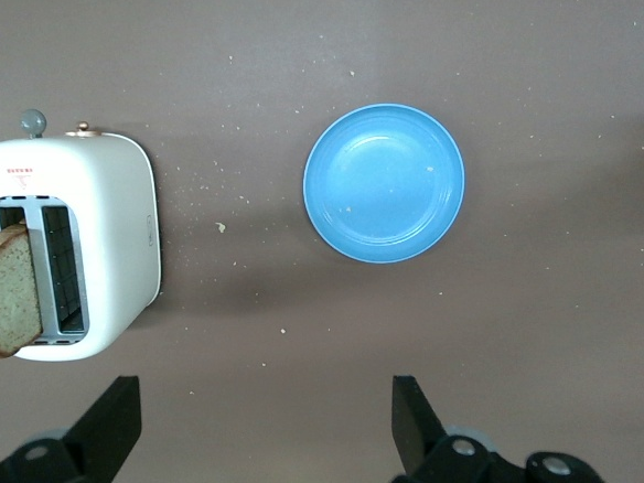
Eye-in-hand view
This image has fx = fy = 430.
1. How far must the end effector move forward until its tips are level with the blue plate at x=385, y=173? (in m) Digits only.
0.387
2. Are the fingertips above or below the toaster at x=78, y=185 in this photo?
below
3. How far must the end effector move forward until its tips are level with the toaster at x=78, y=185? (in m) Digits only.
0.232
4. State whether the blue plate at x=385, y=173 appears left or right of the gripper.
right
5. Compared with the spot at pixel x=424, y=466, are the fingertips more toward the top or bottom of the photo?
top
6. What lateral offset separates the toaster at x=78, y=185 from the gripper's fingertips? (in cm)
left 18.8
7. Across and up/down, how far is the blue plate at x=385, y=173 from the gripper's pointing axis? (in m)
right 0.124, up 0.091
